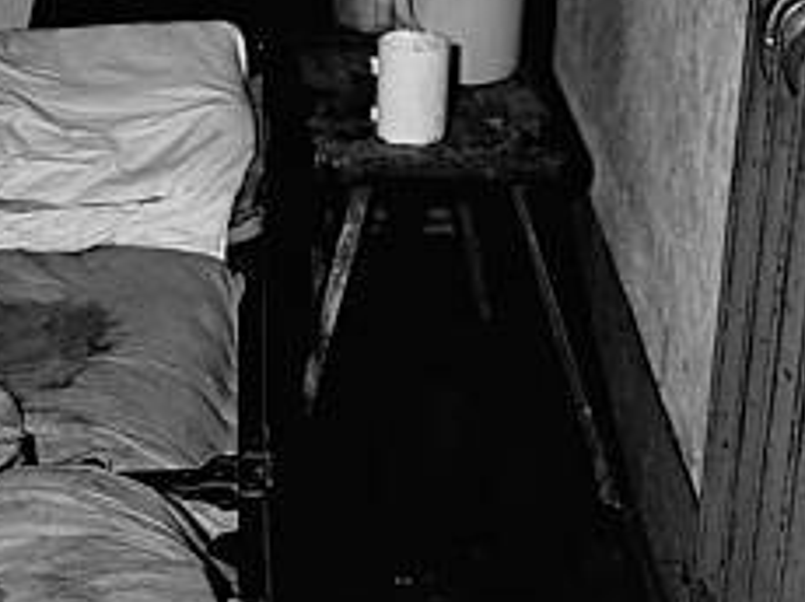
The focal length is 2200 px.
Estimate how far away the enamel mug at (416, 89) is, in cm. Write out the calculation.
Endpoints: (411, 28), (411, 149)
Real size ~ 20.8 cm
Size in pixels = 149 - 28 = 121 px
Distance = focal length * real size / size in pixels = 2200 * 20.8 / 121 = 378.2 cm
